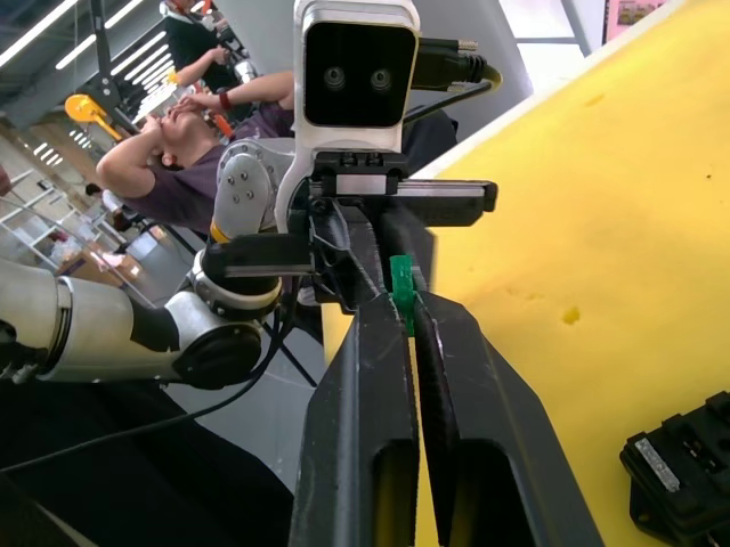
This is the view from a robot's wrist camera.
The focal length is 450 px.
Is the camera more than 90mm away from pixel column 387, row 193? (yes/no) yes
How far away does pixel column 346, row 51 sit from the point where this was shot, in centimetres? about 16.0cm
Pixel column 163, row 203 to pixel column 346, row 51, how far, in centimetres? about 94.2cm
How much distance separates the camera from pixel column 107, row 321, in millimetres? about 294mm
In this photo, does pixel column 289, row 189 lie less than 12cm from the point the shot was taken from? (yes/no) no
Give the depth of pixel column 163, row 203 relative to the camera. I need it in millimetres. about 991mm
